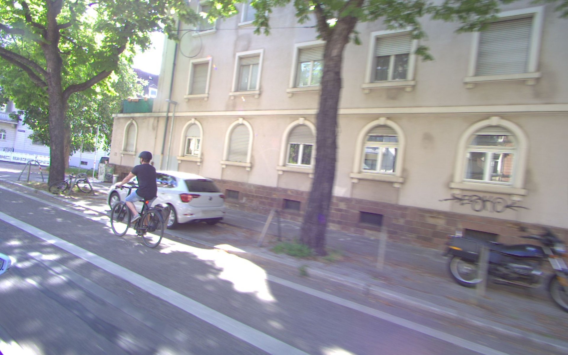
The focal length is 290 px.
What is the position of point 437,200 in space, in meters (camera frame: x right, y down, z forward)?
(4.59, 0.44, 8.78)

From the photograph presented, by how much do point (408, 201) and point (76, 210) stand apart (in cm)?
1027

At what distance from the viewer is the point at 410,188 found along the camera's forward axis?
9166 millimetres

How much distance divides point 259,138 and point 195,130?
4.21 meters

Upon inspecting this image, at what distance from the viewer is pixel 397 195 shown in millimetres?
9367

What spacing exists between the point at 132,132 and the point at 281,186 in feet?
35.9

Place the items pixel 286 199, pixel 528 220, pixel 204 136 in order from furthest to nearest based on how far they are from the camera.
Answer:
pixel 204 136 → pixel 286 199 → pixel 528 220

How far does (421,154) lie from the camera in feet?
29.7

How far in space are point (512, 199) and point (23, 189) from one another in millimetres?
17199

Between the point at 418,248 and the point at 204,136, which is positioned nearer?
the point at 418,248

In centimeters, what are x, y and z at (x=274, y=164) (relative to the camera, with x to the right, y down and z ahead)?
(-42, -83, 1181)

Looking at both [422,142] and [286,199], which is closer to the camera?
[422,142]

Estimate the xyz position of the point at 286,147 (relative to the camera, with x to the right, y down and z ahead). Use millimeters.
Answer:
(35, -1450, 11628)

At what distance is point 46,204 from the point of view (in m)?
9.36

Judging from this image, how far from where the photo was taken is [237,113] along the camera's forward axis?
509 inches

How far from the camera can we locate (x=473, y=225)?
8.19 m

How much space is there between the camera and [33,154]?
37744mm

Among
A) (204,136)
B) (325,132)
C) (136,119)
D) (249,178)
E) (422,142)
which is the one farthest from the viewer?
(136,119)

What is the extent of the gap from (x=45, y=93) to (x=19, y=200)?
579 cm

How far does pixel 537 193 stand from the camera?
24.9ft

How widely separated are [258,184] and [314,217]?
6.55m

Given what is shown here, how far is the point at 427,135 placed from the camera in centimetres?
899

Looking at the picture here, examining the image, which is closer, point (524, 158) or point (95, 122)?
point (524, 158)
